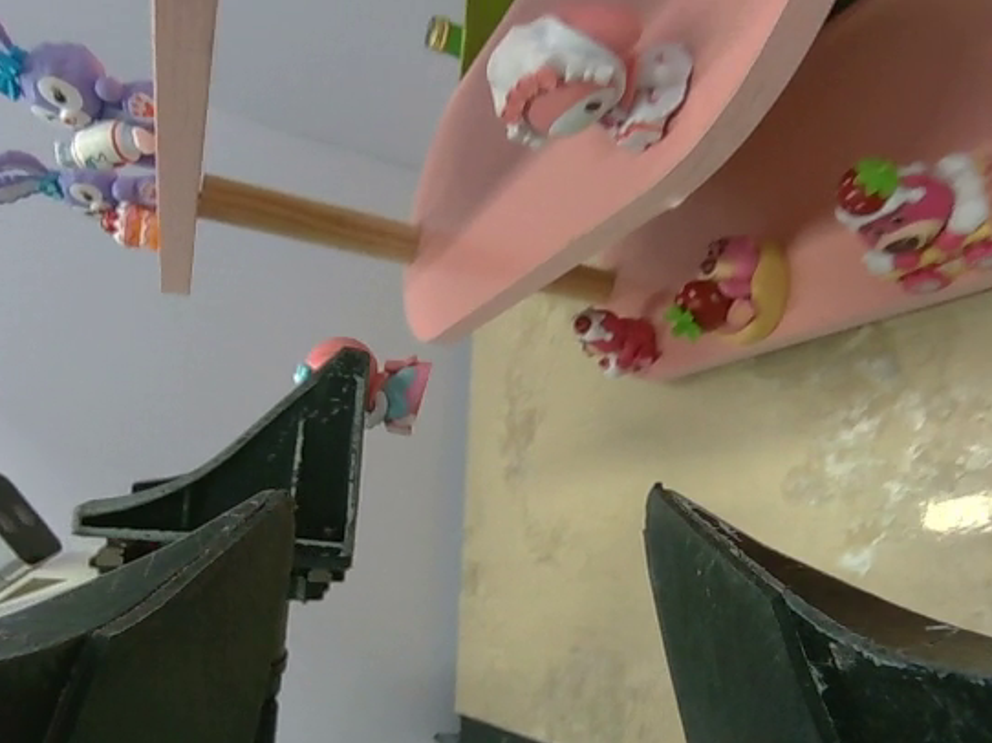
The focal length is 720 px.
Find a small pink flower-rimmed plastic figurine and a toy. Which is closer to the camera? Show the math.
Small pink flower-rimmed plastic figurine: at (398, 383), depth ≈ 30.9 cm
Toy: at (564, 72), depth ≈ 21.7 cm
Compare the depths: 21.7 < 30.9
Answer: toy
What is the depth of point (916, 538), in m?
0.343
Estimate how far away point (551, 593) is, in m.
0.657
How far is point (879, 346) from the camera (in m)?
0.376
